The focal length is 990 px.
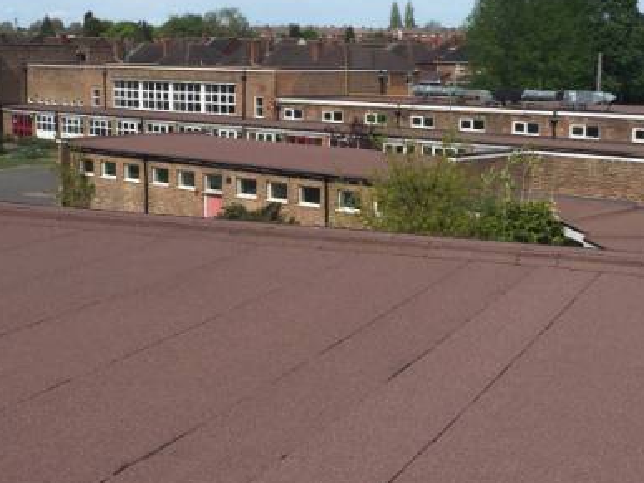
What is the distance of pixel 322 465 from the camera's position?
507 cm

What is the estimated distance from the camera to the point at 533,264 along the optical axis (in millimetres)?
9929

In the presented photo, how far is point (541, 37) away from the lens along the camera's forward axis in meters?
69.9

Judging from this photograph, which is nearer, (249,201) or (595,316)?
(595,316)

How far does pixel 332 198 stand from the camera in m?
28.0

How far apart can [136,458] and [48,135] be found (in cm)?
6610

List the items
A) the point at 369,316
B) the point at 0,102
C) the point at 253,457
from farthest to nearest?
the point at 0,102 > the point at 369,316 > the point at 253,457

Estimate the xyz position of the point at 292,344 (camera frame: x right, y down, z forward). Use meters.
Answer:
(-0.21, 0.73, 7.21)

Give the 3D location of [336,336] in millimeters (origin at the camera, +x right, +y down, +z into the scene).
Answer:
(105, 698, 7473)

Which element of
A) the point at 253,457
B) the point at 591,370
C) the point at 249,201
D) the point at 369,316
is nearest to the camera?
the point at 253,457

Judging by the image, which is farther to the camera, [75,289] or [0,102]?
[0,102]

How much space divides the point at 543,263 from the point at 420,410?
4.44 m

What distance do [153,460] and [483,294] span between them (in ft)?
14.6

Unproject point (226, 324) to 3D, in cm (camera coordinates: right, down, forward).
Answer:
(-74, 63, 773)

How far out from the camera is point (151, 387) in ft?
20.4

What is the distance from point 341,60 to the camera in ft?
230

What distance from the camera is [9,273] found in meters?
9.53

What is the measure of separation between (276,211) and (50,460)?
23.1 metres

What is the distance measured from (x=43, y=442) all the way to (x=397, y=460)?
1.86 metres

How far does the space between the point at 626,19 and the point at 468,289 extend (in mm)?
68926

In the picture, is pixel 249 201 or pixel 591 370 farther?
pixel 249 201

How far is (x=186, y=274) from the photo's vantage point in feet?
30.9

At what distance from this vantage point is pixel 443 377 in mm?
6525
